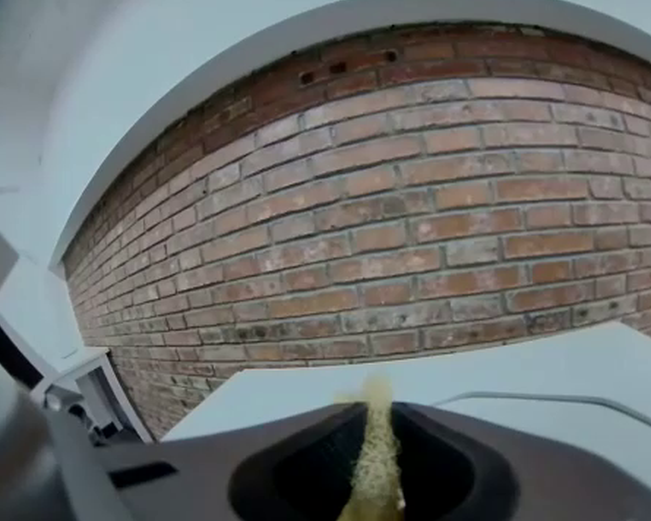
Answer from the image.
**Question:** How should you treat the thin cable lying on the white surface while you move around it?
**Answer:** Avoid snagging or pulling it.

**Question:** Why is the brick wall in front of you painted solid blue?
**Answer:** The brick wall isn't blue; its bricks are bare and mostly reddish-brown.

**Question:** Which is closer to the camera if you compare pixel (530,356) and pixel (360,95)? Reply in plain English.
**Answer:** Closer: pixel (530,356)

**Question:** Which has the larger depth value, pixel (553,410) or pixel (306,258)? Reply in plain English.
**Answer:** Pixel (306,258) is further away.

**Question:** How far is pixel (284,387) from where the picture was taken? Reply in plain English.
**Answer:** Looks like 34.9 centimeters.

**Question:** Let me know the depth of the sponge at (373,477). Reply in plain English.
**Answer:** It's roughly 7.3 centimeters from the lens.

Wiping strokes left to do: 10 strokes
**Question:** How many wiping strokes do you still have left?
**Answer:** 10 strokes

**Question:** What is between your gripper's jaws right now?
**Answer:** A yellowish, rough-textured piece that looks like a sponge is between the jaws.

